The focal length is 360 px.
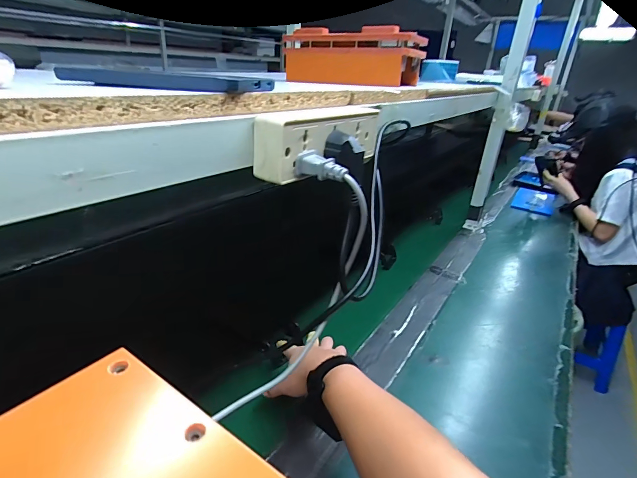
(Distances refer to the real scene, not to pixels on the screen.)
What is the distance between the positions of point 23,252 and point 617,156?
2.096m

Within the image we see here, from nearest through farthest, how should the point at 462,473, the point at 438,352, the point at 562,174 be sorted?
the point at 462,473
the point at 438,352
the point at 562,174

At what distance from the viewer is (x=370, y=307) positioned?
0.805 metres

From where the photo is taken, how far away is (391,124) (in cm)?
49.9

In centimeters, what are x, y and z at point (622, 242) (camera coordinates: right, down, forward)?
(112.1, 1.3, 134.0)

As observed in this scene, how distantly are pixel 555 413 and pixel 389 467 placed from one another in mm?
446

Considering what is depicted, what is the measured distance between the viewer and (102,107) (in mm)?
199

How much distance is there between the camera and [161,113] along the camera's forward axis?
0.749ft

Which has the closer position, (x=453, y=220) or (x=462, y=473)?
(x=462, y=473)

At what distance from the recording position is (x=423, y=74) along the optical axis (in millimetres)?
1443

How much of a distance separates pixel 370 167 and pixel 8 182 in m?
0.347

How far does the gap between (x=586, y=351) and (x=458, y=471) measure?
2076 mm

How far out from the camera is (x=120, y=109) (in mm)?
207

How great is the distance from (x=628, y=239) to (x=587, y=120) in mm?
518

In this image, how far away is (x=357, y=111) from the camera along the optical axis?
15.11 inches

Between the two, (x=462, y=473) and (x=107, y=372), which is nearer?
(x=107, y=372)

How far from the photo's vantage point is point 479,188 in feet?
4.133

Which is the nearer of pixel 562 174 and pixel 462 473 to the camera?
pixel 462 473

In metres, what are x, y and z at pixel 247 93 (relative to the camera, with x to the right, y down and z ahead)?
(-0.055, -0.113, 0.284)

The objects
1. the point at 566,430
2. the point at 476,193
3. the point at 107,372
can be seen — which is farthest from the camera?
the point at 476,193

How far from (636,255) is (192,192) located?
162.3 cm

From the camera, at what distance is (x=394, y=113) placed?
490 mm

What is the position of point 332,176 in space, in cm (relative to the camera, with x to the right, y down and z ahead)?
(1.1, -5.0, 29.1)
